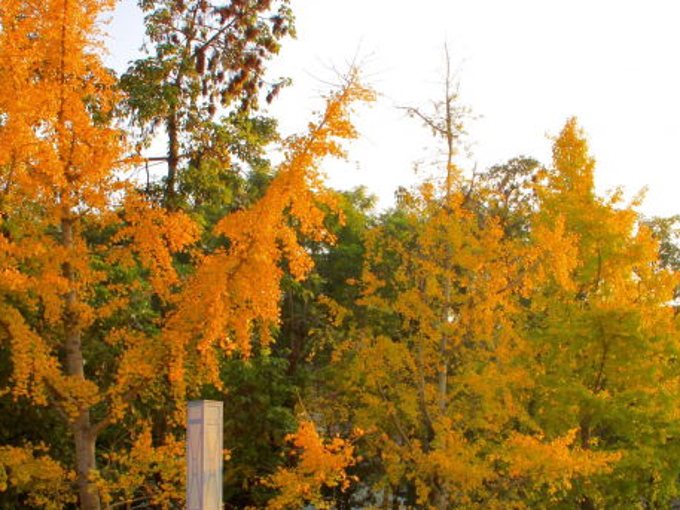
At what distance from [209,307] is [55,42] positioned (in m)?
3.44

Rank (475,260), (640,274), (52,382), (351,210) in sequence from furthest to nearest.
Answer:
(351,210) → (640,274) → (475,260) → (52,382)

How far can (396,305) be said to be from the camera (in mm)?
12953

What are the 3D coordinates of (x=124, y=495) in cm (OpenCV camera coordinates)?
(-245, 274, 910)

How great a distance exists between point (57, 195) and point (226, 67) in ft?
25.6

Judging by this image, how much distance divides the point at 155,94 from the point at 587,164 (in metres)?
7.78

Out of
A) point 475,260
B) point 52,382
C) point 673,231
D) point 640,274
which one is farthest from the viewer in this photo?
point 673,231

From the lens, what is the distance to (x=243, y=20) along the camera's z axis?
1617cm

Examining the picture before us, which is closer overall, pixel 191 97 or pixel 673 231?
pixel 191 97

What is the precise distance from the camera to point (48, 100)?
868 cm

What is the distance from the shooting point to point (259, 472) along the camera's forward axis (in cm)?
1652

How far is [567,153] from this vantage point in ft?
49.0

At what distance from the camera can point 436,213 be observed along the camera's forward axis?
13.3m

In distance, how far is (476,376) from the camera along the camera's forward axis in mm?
11945

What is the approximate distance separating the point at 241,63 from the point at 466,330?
7.30 metres

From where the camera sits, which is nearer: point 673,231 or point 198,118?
point 198,118

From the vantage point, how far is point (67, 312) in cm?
900

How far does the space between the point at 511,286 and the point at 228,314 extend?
574 cm

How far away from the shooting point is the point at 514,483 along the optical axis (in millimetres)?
11875

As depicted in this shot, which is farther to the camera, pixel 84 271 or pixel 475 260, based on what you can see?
pixel 475 260

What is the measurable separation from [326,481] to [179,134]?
29.2 ft

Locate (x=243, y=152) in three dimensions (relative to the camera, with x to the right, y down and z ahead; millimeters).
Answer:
(-1838, -1946, 15485)

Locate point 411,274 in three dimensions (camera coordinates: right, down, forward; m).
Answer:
(1.23, 0.34, 14.05)
